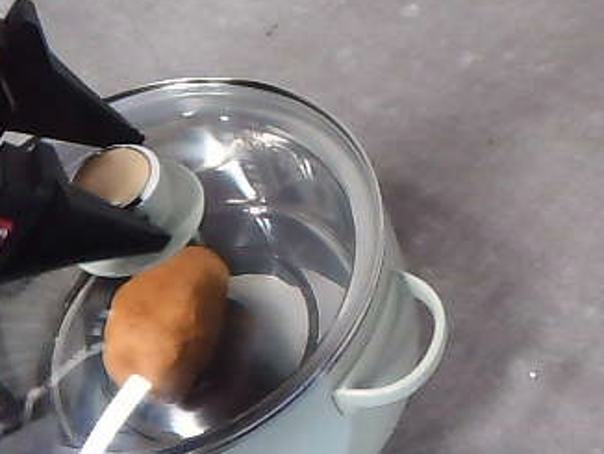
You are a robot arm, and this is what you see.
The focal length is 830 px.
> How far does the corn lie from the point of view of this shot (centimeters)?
I don't see the corn anywhere in the frame.
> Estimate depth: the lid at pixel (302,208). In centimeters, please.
49.0 cm or so.
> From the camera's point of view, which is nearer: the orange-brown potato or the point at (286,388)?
It looks like the point at (286,388) is nearer.
